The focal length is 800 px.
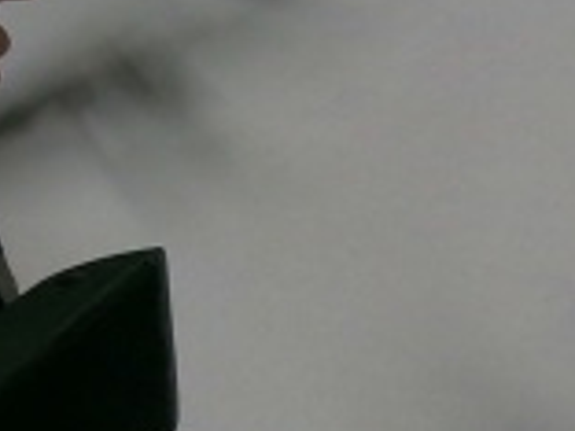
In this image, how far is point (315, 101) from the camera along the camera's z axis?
0.31 meters

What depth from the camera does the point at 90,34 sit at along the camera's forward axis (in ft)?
1.53

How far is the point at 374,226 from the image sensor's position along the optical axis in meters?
0.25

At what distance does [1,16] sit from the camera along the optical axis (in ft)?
1.83

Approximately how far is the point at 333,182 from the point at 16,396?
205 mm

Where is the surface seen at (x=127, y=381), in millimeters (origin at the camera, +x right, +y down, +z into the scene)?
(-16, 17, 87)

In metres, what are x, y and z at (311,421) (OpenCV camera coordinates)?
(0.007, 0.053, 0.210)

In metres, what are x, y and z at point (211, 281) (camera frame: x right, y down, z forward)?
(-0.023, 0.021, 0.270)

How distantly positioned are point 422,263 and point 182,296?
8.5 cm

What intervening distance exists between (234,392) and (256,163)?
0.10m

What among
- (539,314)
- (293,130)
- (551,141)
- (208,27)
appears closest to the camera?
(539,314)

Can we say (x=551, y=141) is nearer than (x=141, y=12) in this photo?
Yes

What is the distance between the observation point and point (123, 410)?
0.09m

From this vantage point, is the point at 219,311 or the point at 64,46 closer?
the point at 219,311

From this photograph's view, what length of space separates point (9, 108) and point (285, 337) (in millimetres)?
269

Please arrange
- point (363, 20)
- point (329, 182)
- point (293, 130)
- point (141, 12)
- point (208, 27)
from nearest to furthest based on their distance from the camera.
point (329, 182) → point (293, 130) → point (363, 20) → point (208, 27) → point (141, 12)

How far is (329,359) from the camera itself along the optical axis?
0.723ft

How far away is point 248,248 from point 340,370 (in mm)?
69

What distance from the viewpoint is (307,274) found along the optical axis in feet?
0.82

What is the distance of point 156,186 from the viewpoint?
0.33m

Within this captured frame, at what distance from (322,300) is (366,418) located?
4.5 cm

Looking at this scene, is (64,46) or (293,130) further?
(64,46)

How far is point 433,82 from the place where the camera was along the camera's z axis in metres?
0.28
